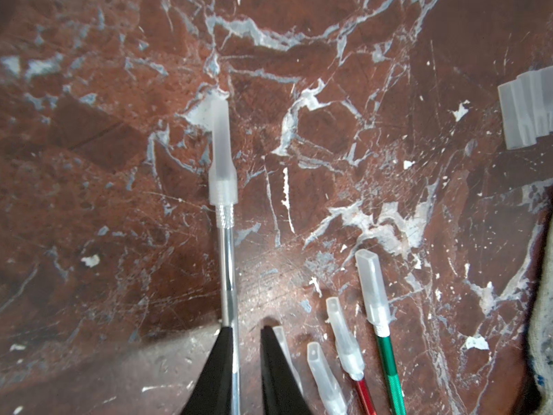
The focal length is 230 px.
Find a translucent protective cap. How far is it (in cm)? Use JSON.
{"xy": [348, 348], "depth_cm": 12.5}
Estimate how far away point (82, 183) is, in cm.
9.4
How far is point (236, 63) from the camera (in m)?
0.105
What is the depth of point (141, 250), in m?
0.102
